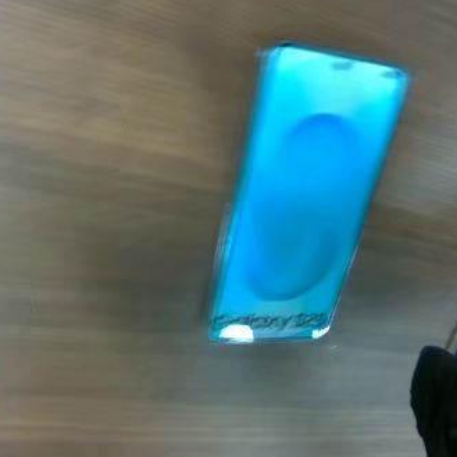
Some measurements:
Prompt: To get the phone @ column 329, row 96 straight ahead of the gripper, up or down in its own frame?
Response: In gripper coordinates, pointing straight at the phone @ column 329, row 96 requires the gripper to move up.

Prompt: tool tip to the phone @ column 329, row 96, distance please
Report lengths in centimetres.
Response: The phone @ column 329, row 96 sits 13.6 centimetres from the gripper's fingertips.

